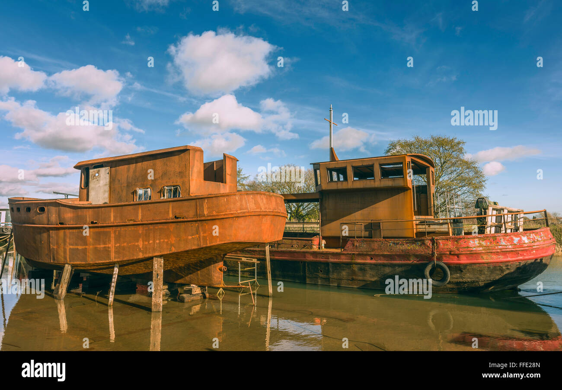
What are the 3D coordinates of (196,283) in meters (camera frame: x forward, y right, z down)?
(11.98, -3.24, 3.39)

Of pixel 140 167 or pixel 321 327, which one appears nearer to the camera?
pixel 321 327

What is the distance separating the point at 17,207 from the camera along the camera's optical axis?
1338 centimetres

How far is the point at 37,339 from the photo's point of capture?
802 cm

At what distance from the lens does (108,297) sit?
13.0m

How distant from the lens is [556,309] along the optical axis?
1066 centimetres

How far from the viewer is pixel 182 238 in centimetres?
1009

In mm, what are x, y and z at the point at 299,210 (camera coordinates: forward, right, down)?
(34094, 2043, 1714)

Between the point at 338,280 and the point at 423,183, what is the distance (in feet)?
59.4

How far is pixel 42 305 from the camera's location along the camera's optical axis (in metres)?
11.7

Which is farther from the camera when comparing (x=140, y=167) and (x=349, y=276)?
(x=349, y=276)

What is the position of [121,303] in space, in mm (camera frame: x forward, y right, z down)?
(11781, -5996, 4065)

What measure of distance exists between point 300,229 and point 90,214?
21.4 m

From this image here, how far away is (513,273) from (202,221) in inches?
466

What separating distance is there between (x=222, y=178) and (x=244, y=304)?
4.87m

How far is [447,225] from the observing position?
47.0 ft

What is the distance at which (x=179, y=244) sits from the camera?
10.1 meters

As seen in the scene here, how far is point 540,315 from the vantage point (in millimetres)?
10094

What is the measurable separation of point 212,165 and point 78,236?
5.47 metres

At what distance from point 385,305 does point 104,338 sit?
9.16 m
